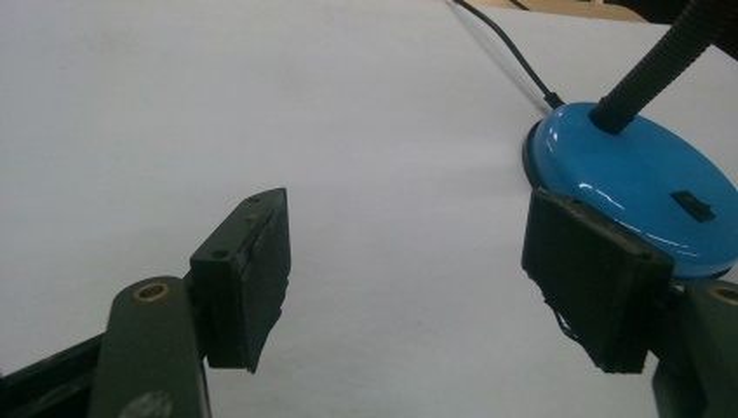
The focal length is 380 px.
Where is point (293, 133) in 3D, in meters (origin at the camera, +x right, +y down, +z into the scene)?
(-0.044, -0.044, 0.219)

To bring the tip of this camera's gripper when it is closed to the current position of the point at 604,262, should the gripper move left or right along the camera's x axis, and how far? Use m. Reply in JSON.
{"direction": "right", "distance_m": 0.038}

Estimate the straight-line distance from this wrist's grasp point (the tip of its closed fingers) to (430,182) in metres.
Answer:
0.112

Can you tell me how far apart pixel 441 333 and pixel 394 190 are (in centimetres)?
8.1

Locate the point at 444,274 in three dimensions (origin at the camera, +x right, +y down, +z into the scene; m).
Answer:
(0.036, 0.031, 0.180)

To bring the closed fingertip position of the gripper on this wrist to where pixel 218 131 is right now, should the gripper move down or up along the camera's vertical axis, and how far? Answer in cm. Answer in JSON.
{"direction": "up", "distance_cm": 4.4}

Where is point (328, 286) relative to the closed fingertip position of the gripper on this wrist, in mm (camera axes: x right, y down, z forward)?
(-28, 31, 51)

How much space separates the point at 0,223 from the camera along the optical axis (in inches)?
5.86

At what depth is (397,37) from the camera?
0.325 meters

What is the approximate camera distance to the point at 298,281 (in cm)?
16.1

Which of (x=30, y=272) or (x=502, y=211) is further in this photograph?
(x=502, y=211)

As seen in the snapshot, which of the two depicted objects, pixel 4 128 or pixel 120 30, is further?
pixel 120 30

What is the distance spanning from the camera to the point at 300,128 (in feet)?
0.731

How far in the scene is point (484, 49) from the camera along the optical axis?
34.9 centimetres

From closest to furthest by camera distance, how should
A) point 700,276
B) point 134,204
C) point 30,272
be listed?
point 30,272
point 134,204
point 700,276

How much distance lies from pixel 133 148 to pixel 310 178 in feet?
0.289

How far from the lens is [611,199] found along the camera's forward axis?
209 mm

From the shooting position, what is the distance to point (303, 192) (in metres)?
0.192

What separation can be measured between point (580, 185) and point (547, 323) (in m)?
0.086

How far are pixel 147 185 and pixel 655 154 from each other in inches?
11.86

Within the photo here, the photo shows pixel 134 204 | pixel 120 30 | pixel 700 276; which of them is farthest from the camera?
pixel 120 30

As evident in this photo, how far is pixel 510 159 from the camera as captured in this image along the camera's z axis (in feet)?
0.821

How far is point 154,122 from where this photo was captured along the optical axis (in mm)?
200

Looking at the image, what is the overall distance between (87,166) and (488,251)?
198mm

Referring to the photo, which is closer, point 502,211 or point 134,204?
point 134,204

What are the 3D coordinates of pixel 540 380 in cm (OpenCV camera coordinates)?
(7.2, 7.2, 15.8)

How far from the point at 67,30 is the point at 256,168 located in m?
0.160
